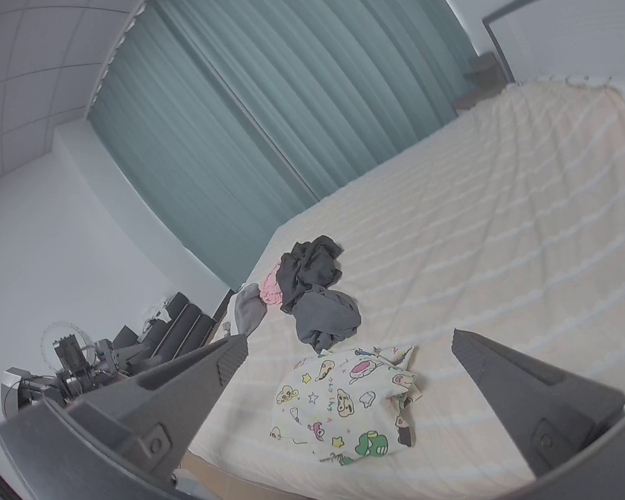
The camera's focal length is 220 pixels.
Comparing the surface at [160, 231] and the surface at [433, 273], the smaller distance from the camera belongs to the surface at [433, 273].
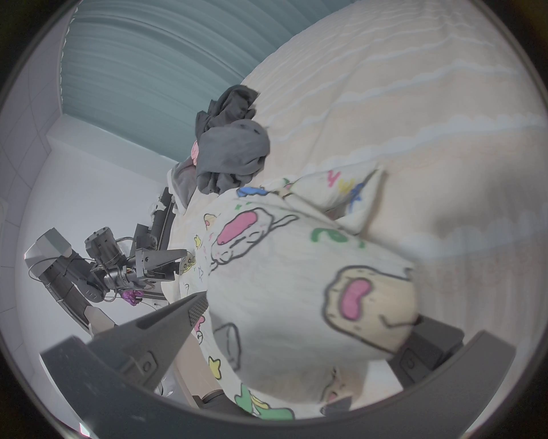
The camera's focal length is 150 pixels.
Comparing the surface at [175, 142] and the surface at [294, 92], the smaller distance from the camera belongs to the surface at [294, 92].
